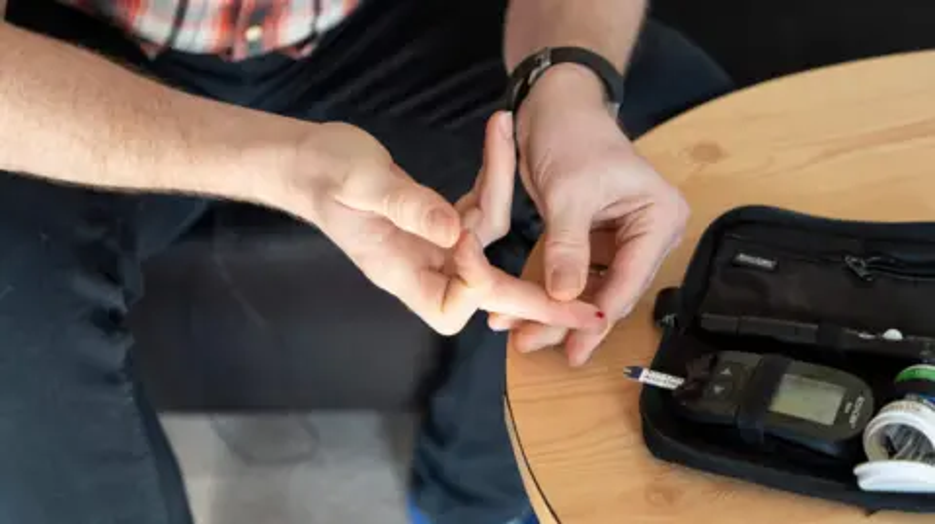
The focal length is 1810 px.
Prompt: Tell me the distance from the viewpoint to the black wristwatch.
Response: 102.4cm

